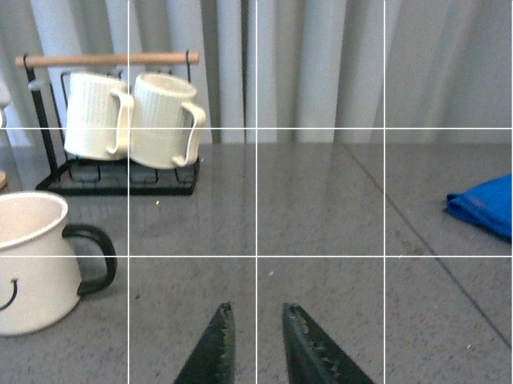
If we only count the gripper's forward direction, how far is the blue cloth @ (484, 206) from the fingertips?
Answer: ~285 millimeters
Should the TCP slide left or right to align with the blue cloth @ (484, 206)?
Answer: right
